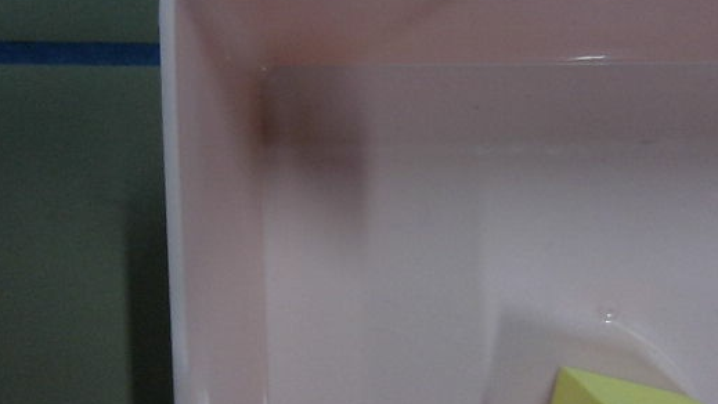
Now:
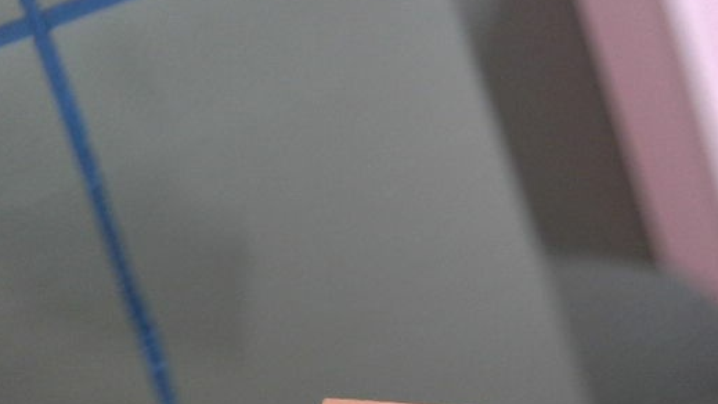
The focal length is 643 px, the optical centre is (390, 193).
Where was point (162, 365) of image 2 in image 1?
out of view
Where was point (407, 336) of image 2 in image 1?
out of view
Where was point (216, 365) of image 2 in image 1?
out of view
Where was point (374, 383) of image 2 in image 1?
out of view
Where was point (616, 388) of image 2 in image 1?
out of view
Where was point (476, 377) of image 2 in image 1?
out of view
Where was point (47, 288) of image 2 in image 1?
out of view
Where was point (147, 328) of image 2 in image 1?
out of view
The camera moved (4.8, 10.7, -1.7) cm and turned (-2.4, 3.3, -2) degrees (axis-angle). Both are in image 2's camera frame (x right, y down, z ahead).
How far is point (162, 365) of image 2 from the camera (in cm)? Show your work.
Match in image 1: out of view, so can't triangulate
Depth ≈ 33.7 cm
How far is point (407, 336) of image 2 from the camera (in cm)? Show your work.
Match in image 1: out of view, so can't triangulate
Depth ≈ 34.2 cm
